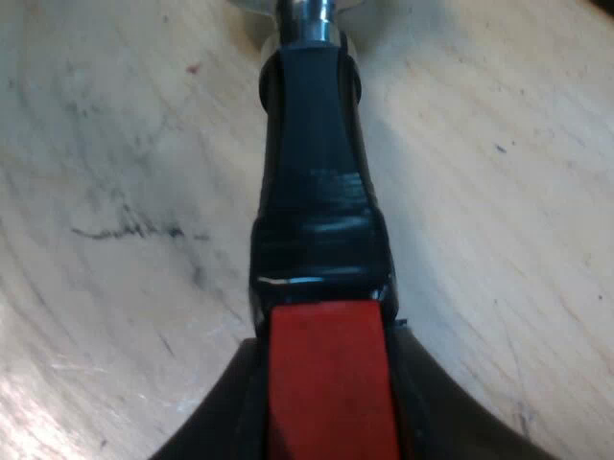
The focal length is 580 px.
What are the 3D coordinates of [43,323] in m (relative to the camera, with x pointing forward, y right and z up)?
(0.163, -0.075, -0.023)

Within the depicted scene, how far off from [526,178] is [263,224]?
0.364 feet

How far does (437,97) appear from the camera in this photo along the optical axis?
0.647ft

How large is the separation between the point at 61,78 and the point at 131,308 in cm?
8.5

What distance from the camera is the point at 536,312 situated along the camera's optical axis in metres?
0.169

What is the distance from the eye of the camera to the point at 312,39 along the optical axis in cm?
14.0

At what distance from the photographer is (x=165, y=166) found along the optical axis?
18.3 cm

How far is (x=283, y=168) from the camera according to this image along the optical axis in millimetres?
115

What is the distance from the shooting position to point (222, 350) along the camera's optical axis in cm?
16.1

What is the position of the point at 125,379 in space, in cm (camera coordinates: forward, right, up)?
(15.8, -5.1, -3.7)

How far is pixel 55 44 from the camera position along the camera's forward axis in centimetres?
20.0

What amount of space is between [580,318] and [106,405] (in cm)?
13.3

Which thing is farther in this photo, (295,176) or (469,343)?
(469,343)

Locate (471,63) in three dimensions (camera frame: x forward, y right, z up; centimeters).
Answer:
(20.3, 5.4, 6.1)

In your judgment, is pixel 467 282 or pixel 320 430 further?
pixel 467 282

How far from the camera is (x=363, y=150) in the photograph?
121 millimetres

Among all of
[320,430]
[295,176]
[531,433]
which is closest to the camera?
[320,430]

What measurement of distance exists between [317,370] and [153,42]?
151 millimetres

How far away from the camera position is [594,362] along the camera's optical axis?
0.537 ft

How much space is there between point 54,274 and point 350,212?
0.102 m

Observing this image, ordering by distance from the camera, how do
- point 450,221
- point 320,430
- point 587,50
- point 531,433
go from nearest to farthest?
point 320,430 → point 531,433 → point 450,221 → point 587,50

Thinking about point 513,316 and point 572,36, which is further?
point 572,36

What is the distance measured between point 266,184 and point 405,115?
0.094 metres
